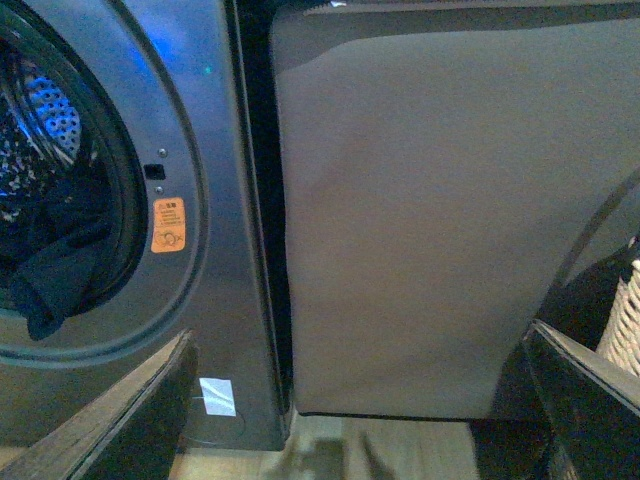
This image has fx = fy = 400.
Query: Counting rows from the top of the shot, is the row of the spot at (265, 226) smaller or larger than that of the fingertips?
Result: Smaller
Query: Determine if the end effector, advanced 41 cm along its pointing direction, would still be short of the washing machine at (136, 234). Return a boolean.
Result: False
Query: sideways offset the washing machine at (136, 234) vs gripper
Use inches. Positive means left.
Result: 7.6
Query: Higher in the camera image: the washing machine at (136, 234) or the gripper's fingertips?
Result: The washing machine at (136, 234)
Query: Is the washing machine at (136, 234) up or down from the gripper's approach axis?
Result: down
